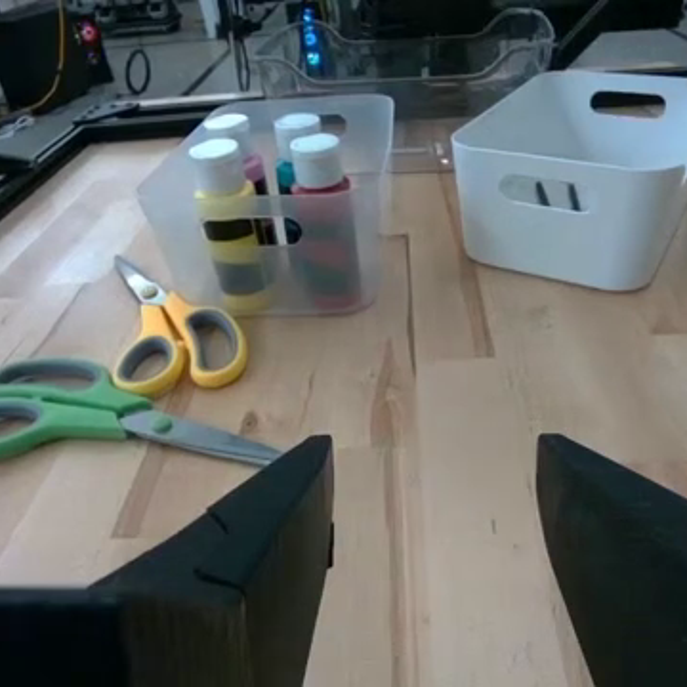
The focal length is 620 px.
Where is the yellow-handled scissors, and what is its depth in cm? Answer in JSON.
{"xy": [174, 327], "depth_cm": 37.6}
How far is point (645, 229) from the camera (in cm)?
34.7
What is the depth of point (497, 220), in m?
0.39
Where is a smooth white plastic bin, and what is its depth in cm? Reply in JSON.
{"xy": [563, 245], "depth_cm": 37.1}
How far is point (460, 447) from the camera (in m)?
0.28
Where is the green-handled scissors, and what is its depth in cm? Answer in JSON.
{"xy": [90, 411], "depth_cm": 31.1}
